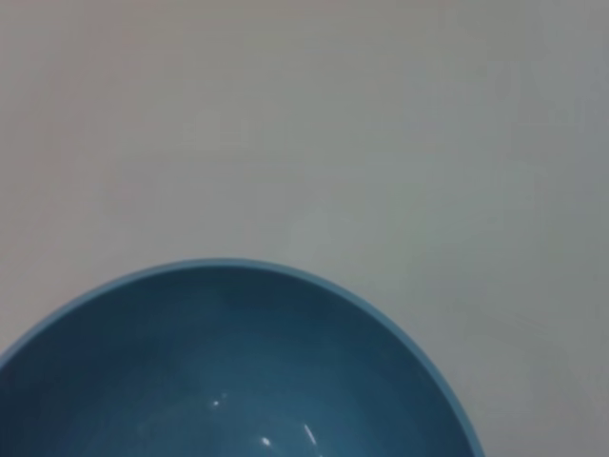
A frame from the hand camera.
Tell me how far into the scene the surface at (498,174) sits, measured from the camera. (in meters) Roughly 0.31 m
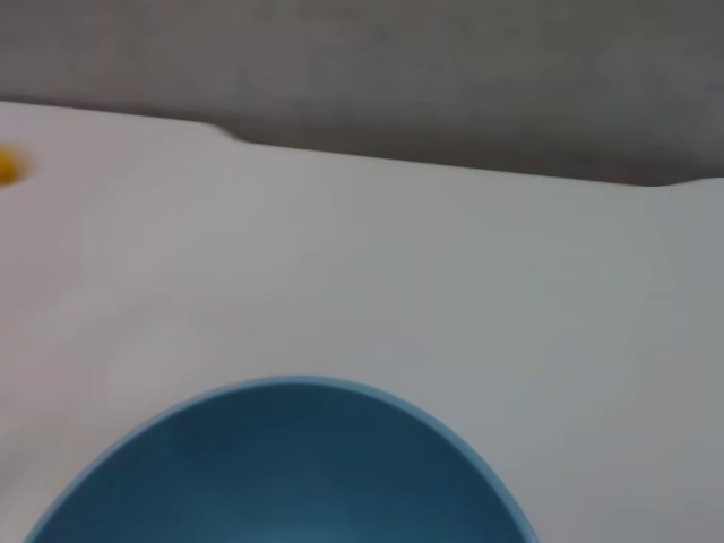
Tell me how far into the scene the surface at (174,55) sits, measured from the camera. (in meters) Roughly 0.60 m
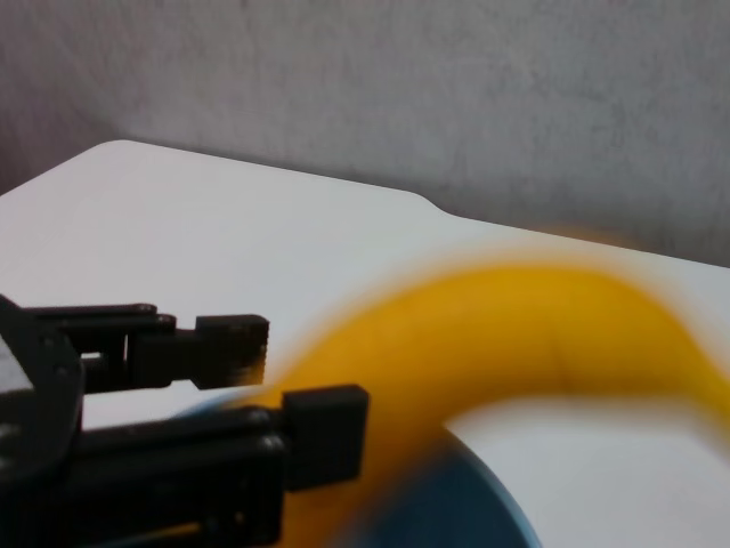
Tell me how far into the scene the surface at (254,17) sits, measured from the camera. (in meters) Roughly 0.61 m
